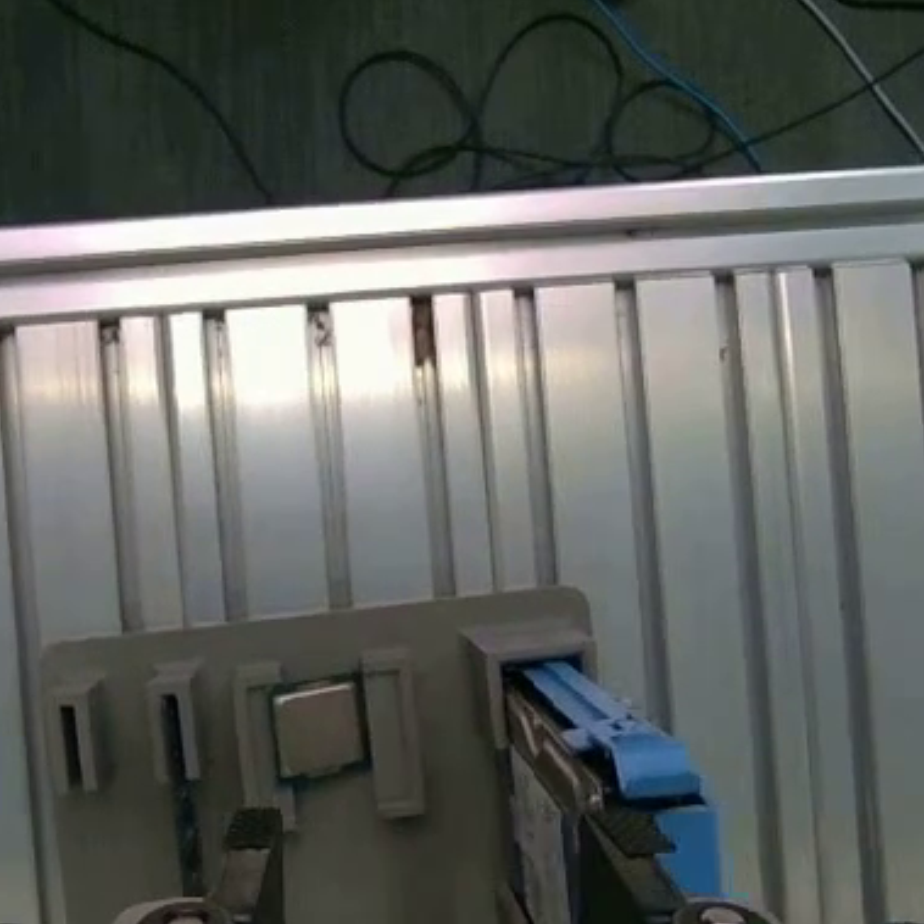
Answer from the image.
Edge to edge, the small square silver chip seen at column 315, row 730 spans 3 cm.
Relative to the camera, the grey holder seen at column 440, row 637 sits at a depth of 36 cm.
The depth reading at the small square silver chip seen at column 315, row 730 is 35 cm.
